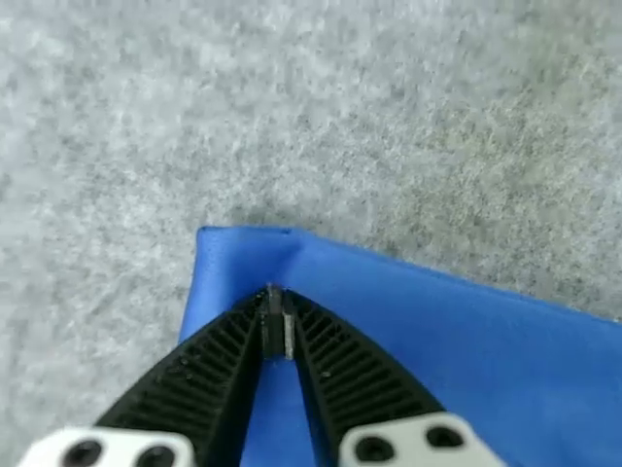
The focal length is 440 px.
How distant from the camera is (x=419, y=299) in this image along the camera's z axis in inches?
4.93

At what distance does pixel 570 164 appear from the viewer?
0.132 m

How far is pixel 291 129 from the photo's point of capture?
4.84 inches

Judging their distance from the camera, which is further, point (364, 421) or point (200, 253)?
point (200, 253)

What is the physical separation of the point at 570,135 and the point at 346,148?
6.7cm

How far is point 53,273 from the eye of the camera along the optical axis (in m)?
0.123

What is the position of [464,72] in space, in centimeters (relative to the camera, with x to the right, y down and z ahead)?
(4.6, -4.3, 12.4)

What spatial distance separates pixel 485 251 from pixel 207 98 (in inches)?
3.63

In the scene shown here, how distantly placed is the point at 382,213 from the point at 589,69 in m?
0.072

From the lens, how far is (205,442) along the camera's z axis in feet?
0.243

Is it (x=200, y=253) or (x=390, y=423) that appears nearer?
(x=390, y=423)

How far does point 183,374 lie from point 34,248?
6.2cm

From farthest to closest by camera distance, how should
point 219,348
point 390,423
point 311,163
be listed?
point 311,163 → point 219,348 → point 390,423

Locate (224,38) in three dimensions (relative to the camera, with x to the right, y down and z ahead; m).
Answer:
(-0.020, -0.050, 0.118)

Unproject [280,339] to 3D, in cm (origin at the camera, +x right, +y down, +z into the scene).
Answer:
(-0.5, 2.9, 11.7)

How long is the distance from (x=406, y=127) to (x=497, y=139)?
0.089ft

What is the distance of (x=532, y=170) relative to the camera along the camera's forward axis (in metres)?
0.131

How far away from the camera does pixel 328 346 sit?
0.099 m

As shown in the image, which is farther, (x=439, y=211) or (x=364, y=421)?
(x=439, y=211)

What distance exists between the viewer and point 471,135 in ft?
0.419

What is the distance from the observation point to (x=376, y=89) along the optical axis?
0.404 feet

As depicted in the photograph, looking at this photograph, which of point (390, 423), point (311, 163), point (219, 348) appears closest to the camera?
point (390, 423)

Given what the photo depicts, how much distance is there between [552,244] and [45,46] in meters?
0.153
